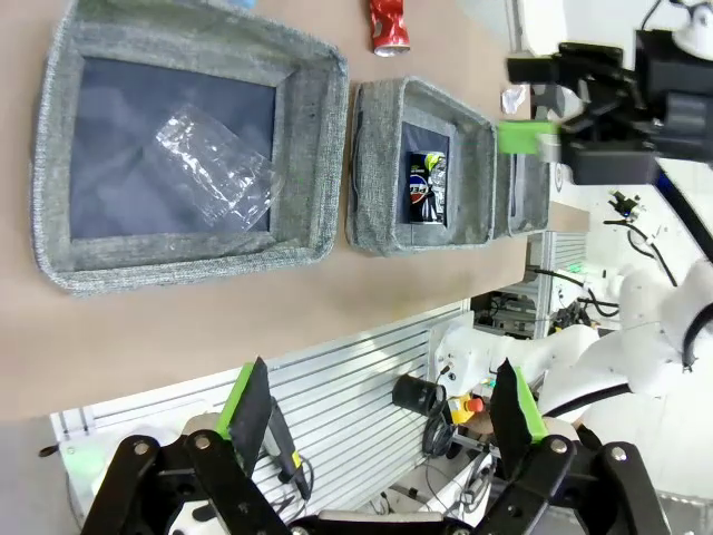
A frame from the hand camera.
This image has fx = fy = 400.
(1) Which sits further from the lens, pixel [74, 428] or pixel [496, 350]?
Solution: pixel [496, 350]
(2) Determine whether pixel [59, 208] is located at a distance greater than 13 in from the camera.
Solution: no
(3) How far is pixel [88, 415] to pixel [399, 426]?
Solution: roughly 28.9 in
